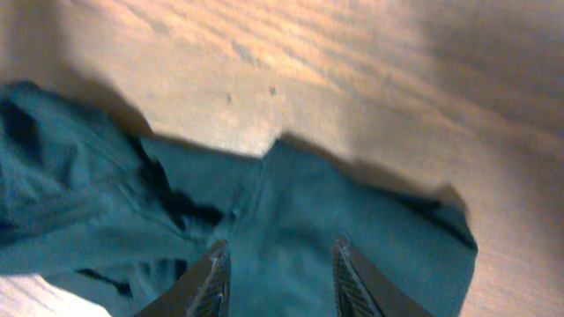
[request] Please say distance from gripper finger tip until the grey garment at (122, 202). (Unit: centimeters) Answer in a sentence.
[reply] From the fingertips, the distance to the grey garment at (122, 202) comes to 16.0 cm.
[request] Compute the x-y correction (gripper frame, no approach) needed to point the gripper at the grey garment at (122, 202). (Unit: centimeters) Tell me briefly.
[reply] You'd move 11.5 cm left and 4.5 cm down.
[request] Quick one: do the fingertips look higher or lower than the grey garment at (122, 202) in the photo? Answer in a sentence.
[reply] The fingertips are lower in the photo.
